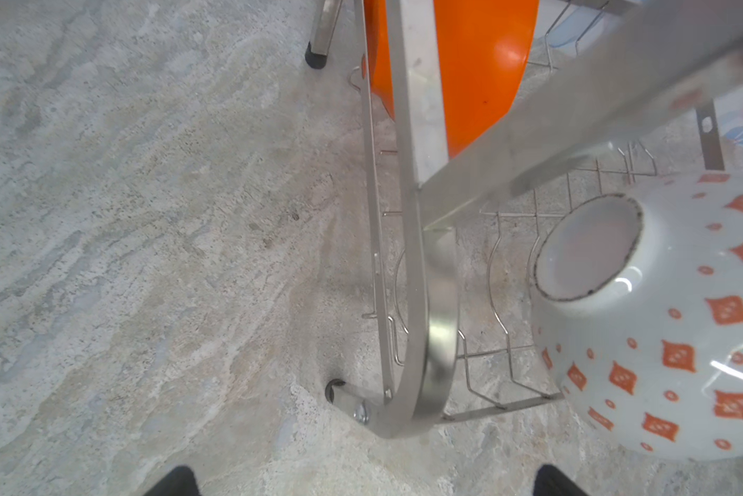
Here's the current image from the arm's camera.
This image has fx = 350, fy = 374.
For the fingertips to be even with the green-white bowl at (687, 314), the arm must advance 4 cm.
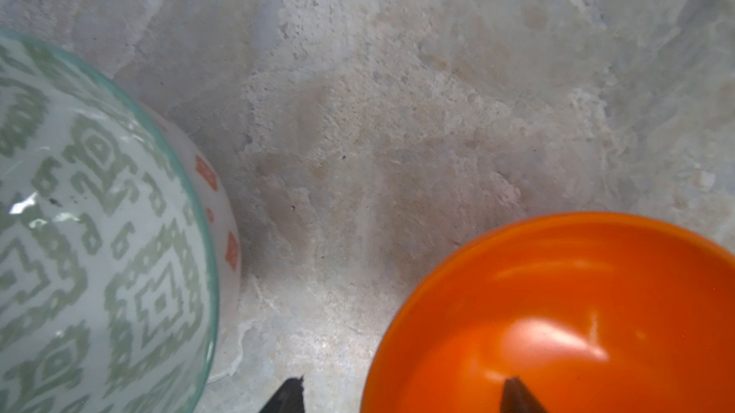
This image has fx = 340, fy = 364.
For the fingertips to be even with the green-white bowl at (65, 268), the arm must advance 5 cm.
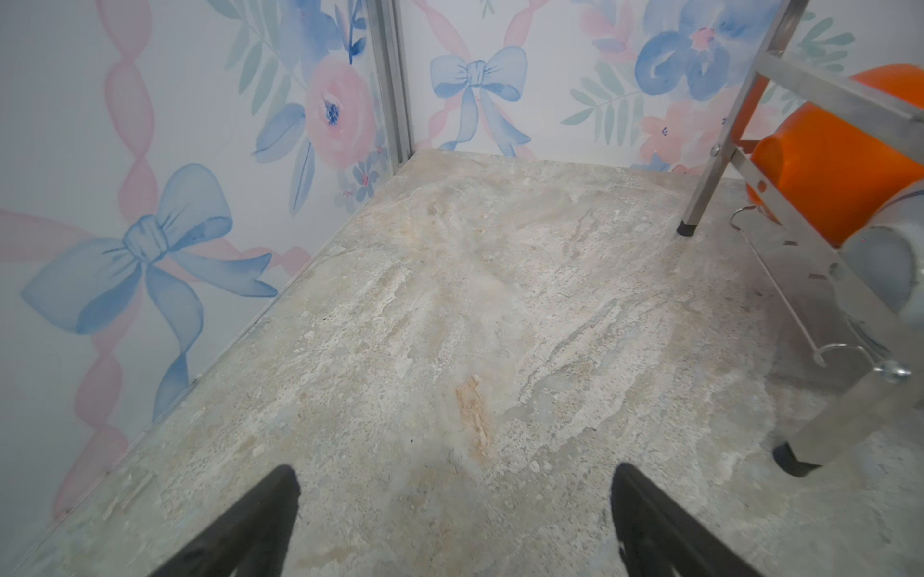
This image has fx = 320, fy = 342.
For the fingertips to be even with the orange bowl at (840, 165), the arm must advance 16 cm.
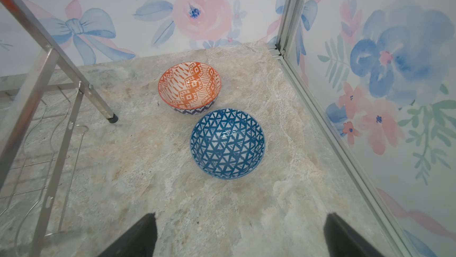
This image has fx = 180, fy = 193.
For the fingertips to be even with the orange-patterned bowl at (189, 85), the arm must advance 32 cm.
